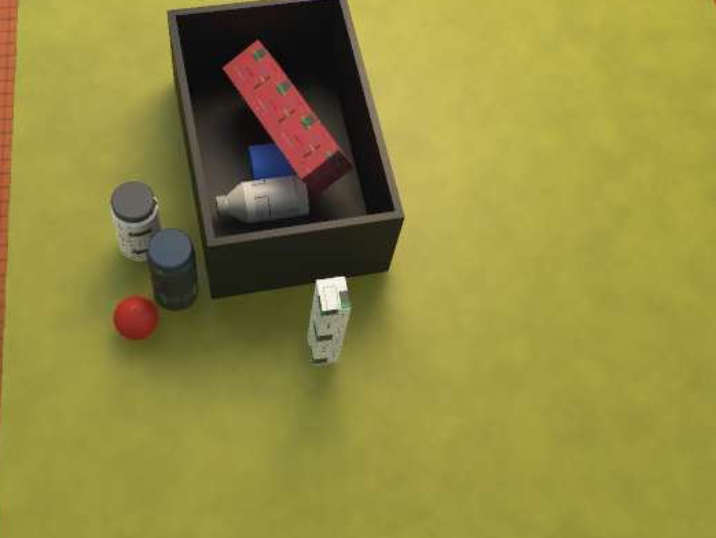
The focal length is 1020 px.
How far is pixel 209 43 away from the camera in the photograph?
1.52m

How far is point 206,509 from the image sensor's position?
132.4 cm

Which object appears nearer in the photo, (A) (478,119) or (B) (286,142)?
(B) (286,142)

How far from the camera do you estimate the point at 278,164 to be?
1.49 meters

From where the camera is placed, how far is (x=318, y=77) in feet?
5.33

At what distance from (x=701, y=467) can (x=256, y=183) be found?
73.6 cm

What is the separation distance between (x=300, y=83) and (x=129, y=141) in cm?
28.4

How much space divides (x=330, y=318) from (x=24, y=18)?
0.77m

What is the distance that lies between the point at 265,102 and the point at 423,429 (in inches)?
20.09

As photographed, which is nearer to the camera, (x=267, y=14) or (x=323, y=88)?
(x=267, y=14)

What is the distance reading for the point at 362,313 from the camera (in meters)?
1.46

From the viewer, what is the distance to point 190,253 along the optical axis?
4.327 ft

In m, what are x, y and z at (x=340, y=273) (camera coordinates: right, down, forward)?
(-0.026, 0.006, 1.463)

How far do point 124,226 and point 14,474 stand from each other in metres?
0.35

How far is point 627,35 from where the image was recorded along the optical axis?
1728 mm

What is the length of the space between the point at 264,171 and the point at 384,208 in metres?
0.20

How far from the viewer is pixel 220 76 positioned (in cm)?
159.7

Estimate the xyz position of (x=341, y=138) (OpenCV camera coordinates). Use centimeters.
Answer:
(-2.6, -20.3, 158.1)

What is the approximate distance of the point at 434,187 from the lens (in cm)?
156.3

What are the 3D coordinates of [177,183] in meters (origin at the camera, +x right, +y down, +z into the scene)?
(-0.269, -0.127, 1.521)
